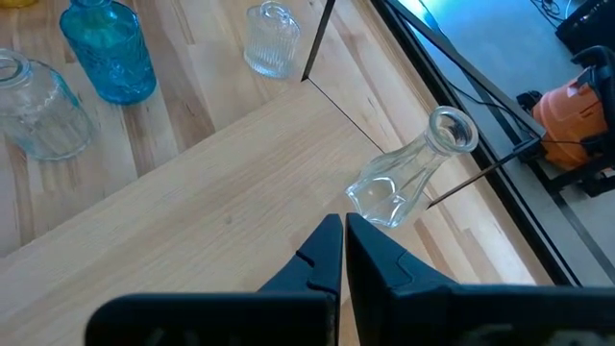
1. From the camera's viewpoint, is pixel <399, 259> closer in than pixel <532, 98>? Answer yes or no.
Yes.
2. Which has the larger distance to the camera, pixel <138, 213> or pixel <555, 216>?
pixel <555, 216>
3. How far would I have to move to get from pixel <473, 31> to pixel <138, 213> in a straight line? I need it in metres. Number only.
2.46
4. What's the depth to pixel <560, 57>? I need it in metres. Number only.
2.24
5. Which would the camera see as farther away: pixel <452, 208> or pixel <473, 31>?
pixel <473, 31>
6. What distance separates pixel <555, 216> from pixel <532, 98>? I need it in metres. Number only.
0.69
